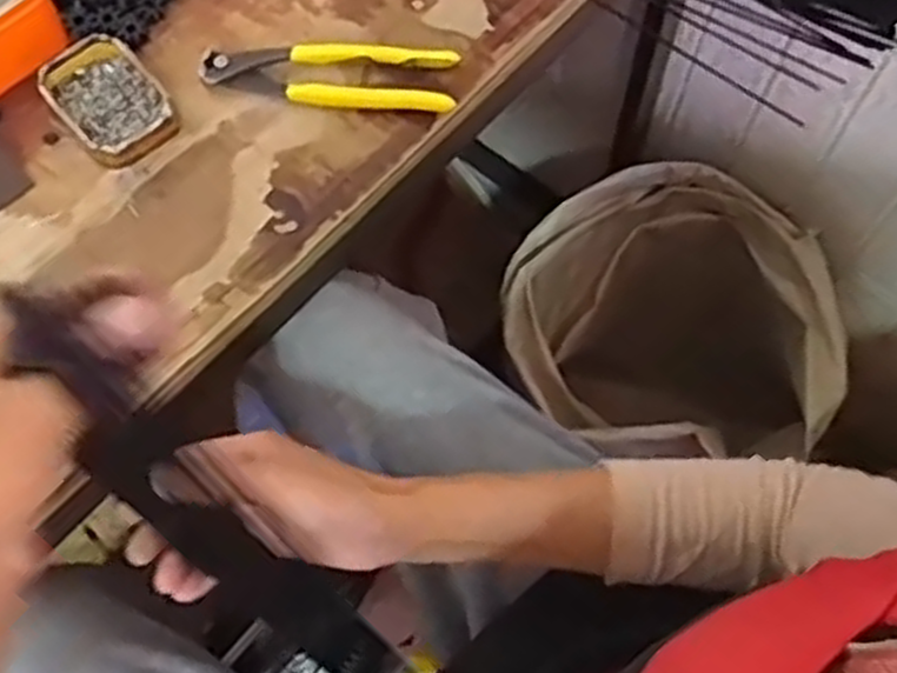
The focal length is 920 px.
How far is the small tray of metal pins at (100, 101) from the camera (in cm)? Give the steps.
Edge pixels: (69, 47), (147, 152)
Real size across the line of sight ≈ 8.4 cm
Apparent size = √((147 − 69)² + (152 − 47)²) = 131 px
Distance from the camera = focal length × real size / apparent size = 920 × 8.4 / 131 = 59.0 cm
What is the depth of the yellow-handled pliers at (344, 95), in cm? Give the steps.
Edge pixels: (204, 54), (458, 63)
Real size across the line of sight ≈ 16.9 cm
Apparent size = √((458 − 204)² + (63 − 54)²) = 254 px
Distance from the camera = focal length × real size / apparent size = 920 × 16.9 / 254 = 61.2 cm
